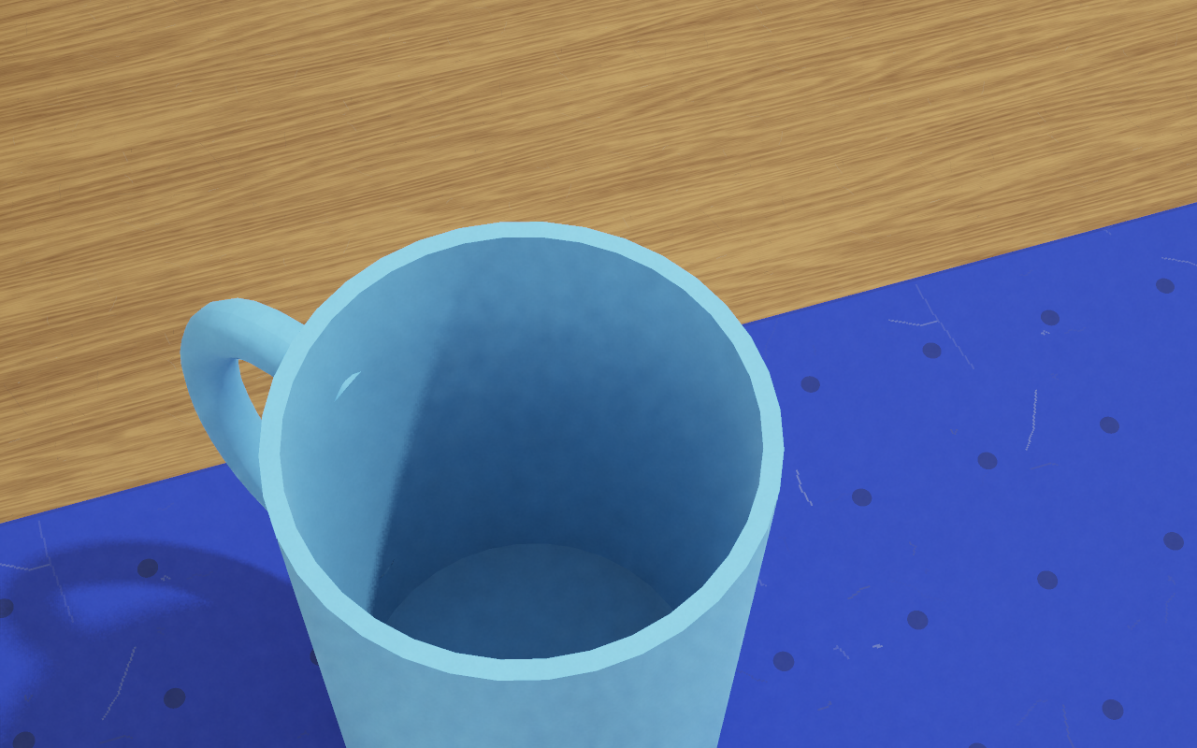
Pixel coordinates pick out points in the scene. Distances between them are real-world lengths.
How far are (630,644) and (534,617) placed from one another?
122 mm

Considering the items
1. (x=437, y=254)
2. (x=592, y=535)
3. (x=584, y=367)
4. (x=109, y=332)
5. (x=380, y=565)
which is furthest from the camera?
(x=109, y=332)

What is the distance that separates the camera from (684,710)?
26.0cm

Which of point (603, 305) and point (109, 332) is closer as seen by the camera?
point (603, 305)

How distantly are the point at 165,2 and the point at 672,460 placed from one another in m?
1.450

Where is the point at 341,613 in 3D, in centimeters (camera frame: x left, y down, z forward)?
(3.5, 3.3, 22.8)

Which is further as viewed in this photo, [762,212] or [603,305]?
[762,212]

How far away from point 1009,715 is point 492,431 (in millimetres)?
123

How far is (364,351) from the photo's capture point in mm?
267

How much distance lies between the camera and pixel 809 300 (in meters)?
1.465

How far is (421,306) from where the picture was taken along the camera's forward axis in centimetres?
26.9

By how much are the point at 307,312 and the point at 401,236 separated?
4.43 inches

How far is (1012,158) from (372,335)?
4.480ft

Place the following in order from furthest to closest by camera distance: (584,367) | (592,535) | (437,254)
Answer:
(592,535) > (584,367) > (437,254)

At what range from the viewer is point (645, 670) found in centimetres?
23.2

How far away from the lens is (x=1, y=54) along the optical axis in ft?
5.224

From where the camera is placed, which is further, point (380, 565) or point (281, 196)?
point (281, 196)

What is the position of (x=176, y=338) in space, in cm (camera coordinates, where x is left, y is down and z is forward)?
(36.1, -3.1, 143.2)

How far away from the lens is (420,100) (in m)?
1.573

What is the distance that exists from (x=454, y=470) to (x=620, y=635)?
0.177 ft

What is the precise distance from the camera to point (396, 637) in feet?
0.741

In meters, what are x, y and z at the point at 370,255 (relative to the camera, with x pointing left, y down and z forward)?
(0.201, -0.104, 1.480)

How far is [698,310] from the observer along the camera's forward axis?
257 millimetres
